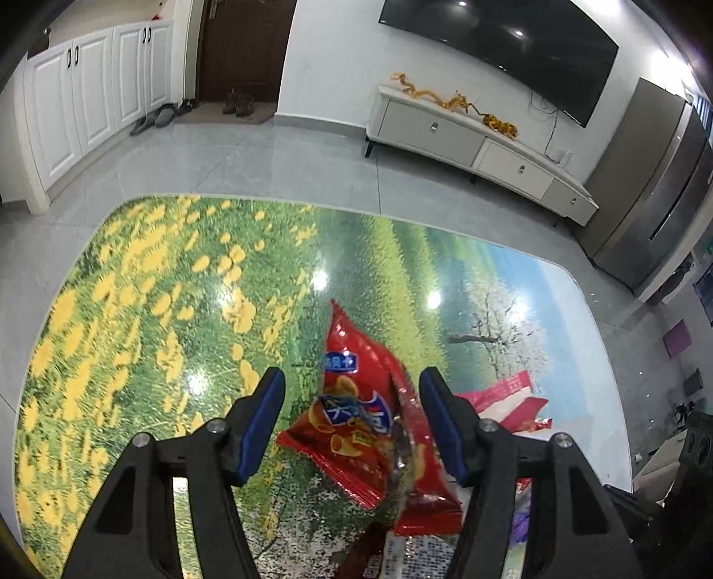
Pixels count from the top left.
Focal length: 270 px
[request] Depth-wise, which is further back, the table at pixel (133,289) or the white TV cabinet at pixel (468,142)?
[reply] white TV cabinet
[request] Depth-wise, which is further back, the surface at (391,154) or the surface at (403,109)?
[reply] surface at (391,154)
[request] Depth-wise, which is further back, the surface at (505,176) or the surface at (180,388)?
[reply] surface at (505,176)
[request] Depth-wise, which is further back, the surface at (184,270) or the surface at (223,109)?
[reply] surface at (223,109)
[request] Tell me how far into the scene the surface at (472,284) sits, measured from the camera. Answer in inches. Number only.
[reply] 9.1
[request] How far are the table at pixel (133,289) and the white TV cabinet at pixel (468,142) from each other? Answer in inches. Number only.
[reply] 64.5
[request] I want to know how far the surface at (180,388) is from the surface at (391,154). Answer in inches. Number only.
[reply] 67.5
